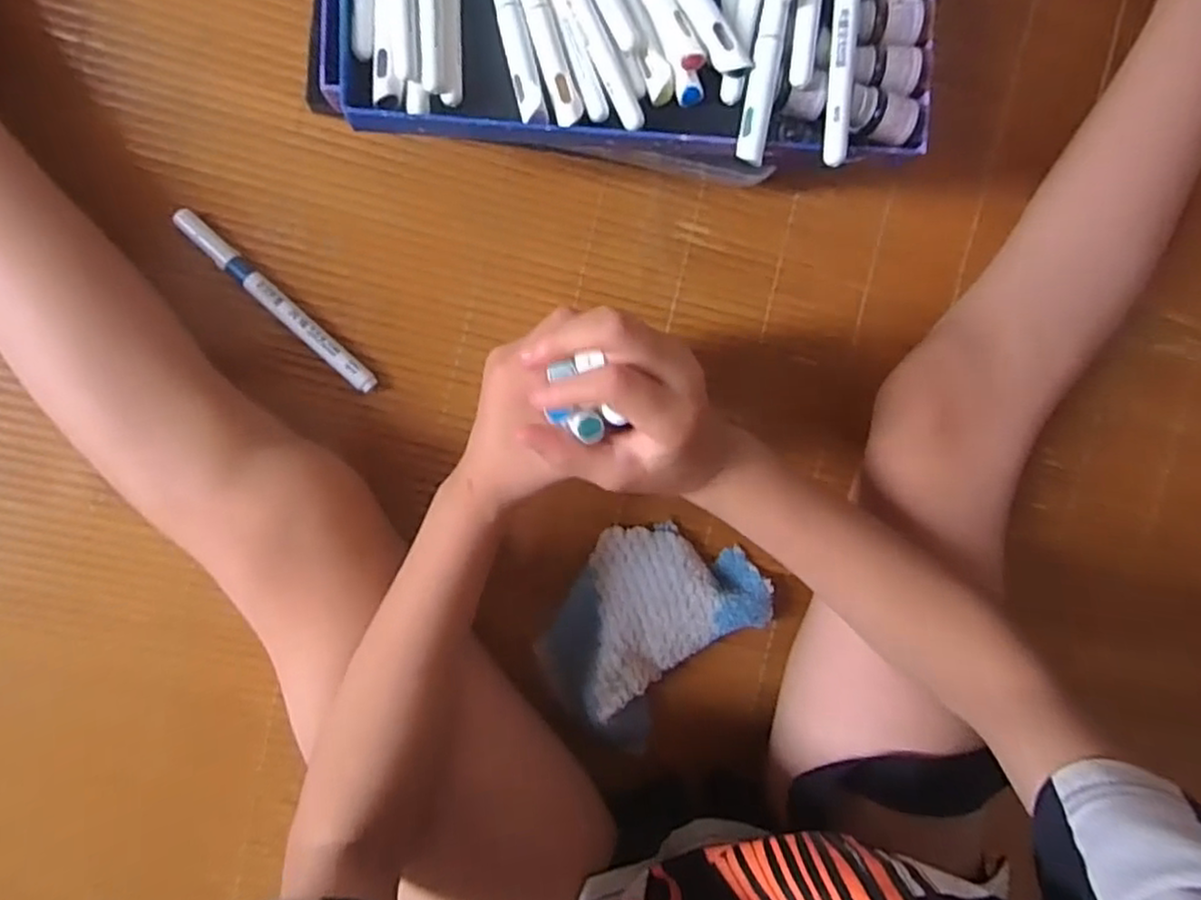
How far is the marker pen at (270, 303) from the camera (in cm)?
39.1
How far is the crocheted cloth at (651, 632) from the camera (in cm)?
42.0
